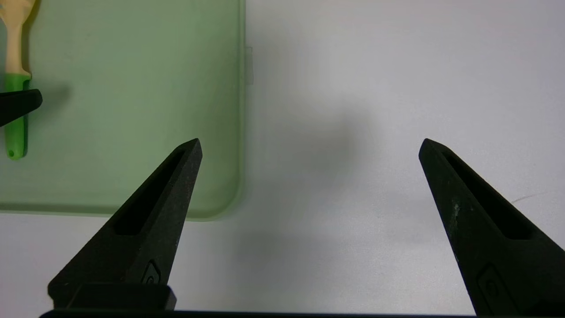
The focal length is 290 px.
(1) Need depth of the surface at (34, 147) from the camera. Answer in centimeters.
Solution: About 26.3 cm
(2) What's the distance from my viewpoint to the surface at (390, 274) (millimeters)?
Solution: About 213 mm
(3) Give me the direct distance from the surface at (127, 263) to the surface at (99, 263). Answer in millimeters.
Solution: About 6 mm
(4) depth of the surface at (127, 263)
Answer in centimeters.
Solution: About 6.4 cm
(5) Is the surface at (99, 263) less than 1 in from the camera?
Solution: Nope
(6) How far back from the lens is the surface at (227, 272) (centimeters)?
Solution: About 23.4 cm
